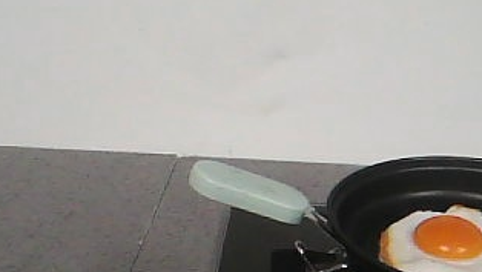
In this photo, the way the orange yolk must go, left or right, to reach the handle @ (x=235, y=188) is left.
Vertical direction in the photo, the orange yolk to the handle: up.
